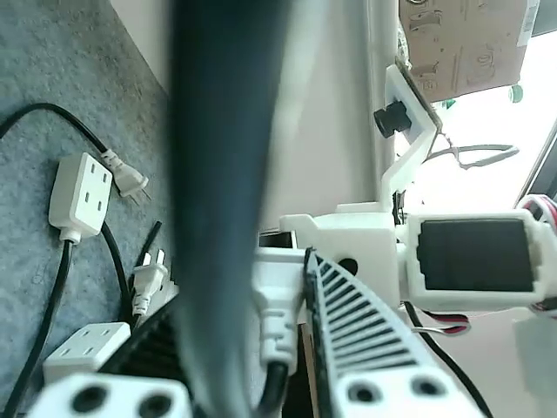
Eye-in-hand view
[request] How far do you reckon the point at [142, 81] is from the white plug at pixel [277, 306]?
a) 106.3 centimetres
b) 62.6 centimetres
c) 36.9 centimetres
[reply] c) 36.9 centimetres
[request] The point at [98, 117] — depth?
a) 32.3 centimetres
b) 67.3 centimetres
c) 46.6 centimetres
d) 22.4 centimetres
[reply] a) 32.3 centimetres
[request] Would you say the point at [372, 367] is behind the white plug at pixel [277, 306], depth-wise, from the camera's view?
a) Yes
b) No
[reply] b) No
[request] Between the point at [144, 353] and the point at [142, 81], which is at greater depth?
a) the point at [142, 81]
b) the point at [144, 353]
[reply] a) the point at [142, 81]
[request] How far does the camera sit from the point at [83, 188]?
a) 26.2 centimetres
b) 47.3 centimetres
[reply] a) 26.2 centimetres
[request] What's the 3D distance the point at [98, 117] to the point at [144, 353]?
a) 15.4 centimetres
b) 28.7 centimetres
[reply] b) 28.7 centimetres
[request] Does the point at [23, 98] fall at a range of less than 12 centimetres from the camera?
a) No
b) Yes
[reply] a) No
